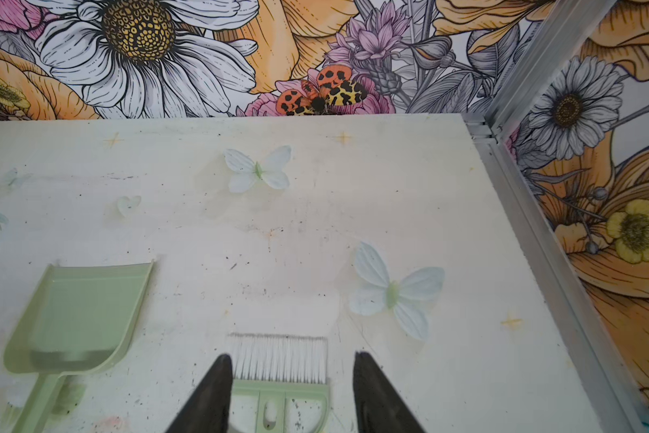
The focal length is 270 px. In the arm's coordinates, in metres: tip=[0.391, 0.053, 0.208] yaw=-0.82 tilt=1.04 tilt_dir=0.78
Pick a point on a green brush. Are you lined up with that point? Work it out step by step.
Green brush: pixel (280, 364)
Spot straight below the gripper: (298, 389)
Gap right in the image ≈ -0.017 m
Gap up in the image ≈ 0.020 m
Image right, in the arm's axes = (cos(yaw), sin(yaw)) = (cos(-0.82), sin(-0.82)) = (0.682, -0.731)
Image up, in the arm's axes = (-sin(yaw), cos(yaw)) = (0.731, 0.682)
Move = gap right × image right + gap up × image up = -0.017 × (0.682, -0.731) + 0.020 × (0.731, 0.682) = (0.003, 0.026) m
Target = tip + move = (0.391, 0.053) + (0.003, 0.026) = (0.394, 0.079) m
Distance to move = √(0.003² + 0.026²) = 0.026 m
Lined up (within 0.02 m)? 0.026 ≥ 0.02, so no
